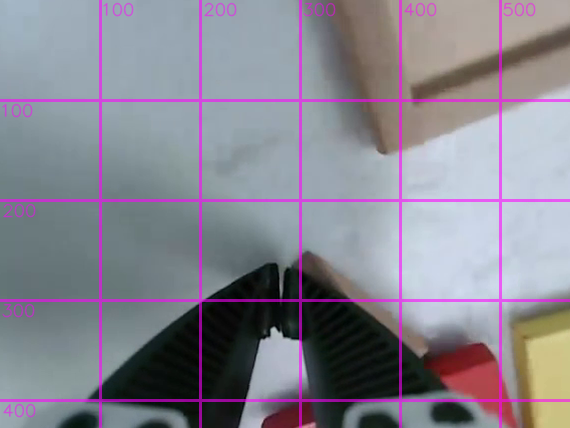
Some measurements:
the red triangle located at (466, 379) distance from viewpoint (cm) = 14.5
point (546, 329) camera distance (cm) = 14.8
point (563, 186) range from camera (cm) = 13.7
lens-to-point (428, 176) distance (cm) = 13.5
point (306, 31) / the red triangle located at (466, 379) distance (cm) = 11.8
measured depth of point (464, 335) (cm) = 15.2
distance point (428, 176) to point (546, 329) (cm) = 6.7
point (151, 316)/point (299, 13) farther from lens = point (151, 316)
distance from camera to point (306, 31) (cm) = 12.0
